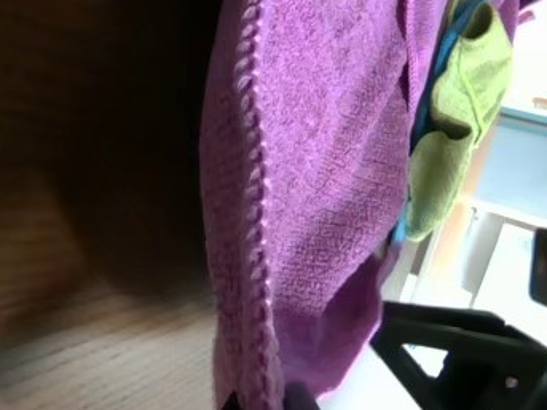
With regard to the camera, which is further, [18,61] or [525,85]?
[525,85]

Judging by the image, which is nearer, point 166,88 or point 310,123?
point 166,88

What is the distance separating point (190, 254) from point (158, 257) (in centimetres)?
1.7

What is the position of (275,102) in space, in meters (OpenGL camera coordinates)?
(0.000, 0.029, -0.147)

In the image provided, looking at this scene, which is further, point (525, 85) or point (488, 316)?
point (525, 85)

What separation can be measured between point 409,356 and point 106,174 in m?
0.19

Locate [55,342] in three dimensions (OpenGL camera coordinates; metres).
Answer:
(-0.050, -0.031, -0.117)

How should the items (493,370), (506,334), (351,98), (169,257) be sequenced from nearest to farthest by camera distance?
(169,257) → (351,98) → (493,370) → (506,334)

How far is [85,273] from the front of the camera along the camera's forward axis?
119 millimetres

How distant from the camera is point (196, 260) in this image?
16.9 centimetres

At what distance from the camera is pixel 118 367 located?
14.5cm

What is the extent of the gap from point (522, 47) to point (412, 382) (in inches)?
54.15

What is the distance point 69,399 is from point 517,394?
19.0 centimetres

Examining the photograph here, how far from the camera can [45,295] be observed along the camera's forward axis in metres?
0.11

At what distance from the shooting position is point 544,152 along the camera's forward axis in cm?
303.2

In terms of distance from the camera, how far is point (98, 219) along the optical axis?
11.8 cm

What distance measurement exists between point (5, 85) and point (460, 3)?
1.462 feet

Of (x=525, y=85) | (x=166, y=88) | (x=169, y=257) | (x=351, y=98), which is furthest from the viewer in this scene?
(x=525, y=85)

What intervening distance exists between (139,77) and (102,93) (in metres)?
0.01

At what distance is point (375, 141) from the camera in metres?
0.21

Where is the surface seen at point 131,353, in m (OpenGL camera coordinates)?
(-0.042, -0.043, -0.149)

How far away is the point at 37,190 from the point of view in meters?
0.10

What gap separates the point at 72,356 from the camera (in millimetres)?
125
